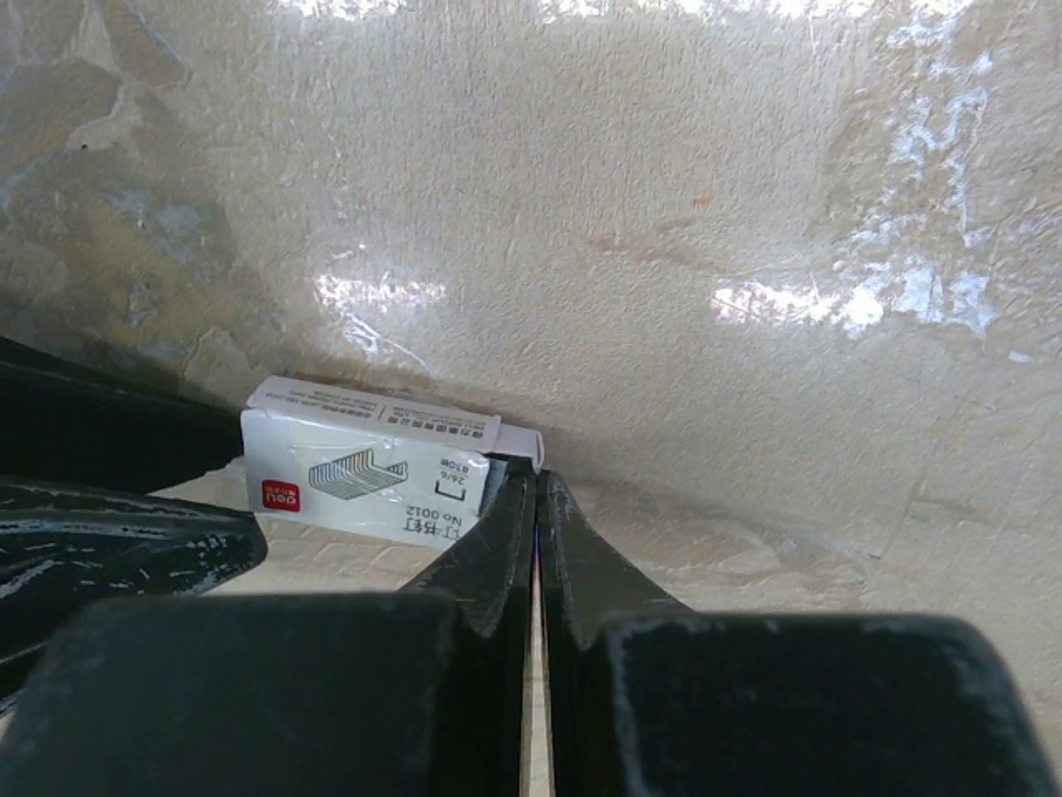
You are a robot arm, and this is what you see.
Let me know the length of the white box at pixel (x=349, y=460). It's about 54 mm long.
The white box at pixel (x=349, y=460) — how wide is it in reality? It measures about 32 mm.
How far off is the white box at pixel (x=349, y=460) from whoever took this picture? Depth: 144 mm.
